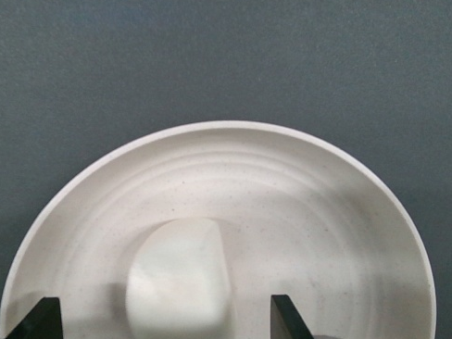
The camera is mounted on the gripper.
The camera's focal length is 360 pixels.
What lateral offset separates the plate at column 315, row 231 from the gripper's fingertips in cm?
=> right 7.3
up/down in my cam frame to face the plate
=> up
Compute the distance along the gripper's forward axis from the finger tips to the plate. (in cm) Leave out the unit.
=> 1.8
